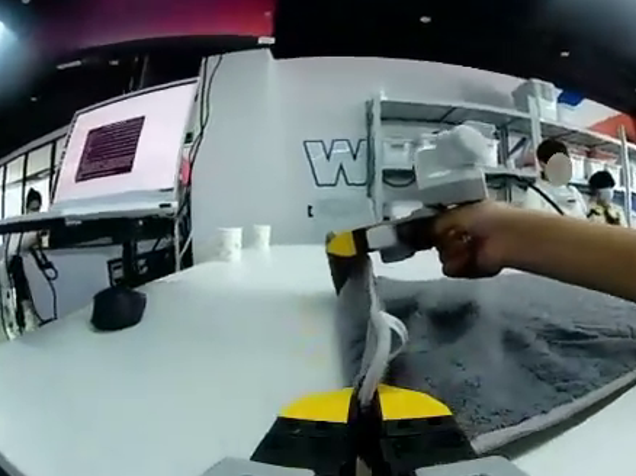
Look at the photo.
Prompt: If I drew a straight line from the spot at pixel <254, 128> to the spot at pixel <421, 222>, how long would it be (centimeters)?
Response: 264.2cm

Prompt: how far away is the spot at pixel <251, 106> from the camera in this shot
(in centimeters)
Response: 262.7cm

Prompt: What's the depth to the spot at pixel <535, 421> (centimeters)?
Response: 9.4cm

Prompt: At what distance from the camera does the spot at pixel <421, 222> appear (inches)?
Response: 11.0in

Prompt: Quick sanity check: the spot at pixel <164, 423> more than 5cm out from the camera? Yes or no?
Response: Yes

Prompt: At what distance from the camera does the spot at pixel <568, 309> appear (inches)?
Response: 9.1in

